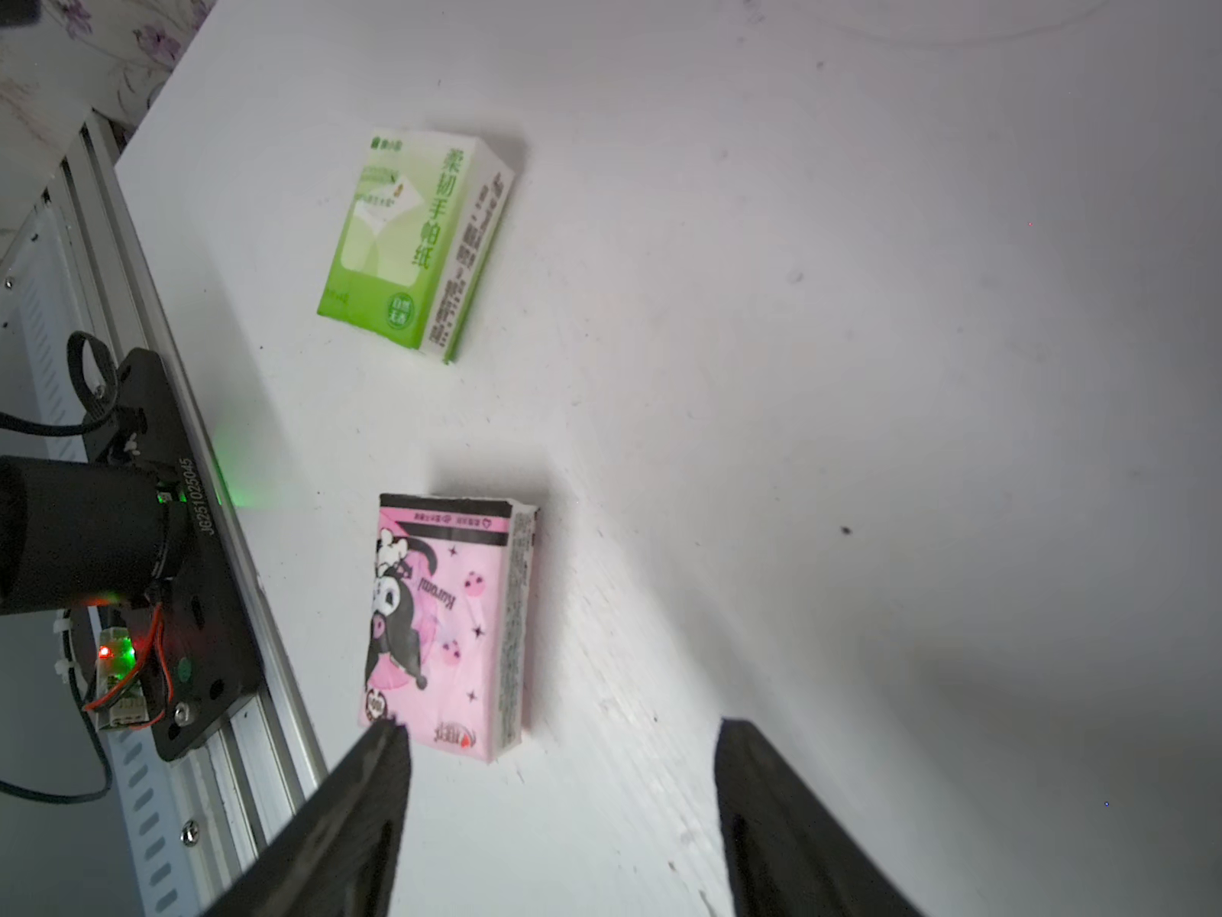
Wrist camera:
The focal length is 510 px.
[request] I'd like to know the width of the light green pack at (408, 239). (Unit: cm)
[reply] 5.4 cm
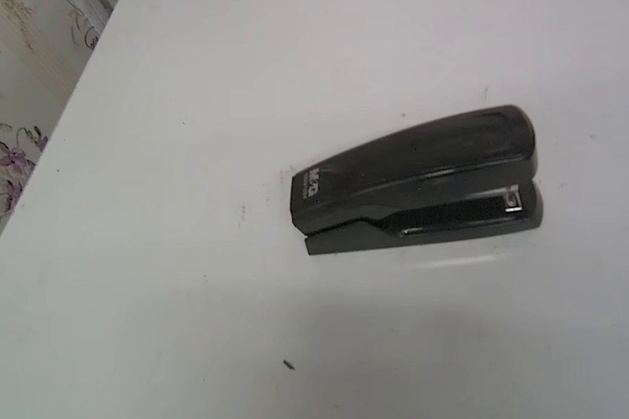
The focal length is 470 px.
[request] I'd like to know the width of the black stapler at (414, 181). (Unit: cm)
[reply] 4.7 cm
